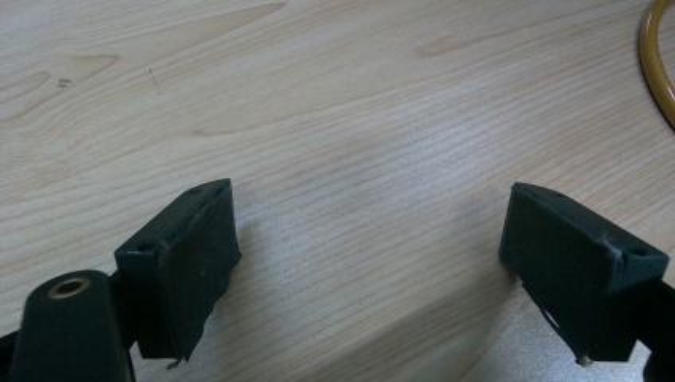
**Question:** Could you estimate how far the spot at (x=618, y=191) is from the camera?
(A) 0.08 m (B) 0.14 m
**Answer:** B

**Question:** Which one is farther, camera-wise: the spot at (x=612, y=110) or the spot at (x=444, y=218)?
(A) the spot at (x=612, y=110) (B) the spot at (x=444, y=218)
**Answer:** A

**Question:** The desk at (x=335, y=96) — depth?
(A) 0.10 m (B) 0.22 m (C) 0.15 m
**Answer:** C

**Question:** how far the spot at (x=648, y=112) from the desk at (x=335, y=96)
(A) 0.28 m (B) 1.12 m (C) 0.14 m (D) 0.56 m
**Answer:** C

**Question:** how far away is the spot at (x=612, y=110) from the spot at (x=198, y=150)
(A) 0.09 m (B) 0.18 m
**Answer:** B

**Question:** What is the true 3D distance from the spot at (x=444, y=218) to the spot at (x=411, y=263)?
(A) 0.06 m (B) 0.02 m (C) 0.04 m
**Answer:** B

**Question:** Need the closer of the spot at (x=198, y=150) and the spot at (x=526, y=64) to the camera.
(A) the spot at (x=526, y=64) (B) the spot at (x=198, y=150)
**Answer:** B

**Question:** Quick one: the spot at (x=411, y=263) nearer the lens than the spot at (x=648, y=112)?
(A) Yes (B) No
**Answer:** A

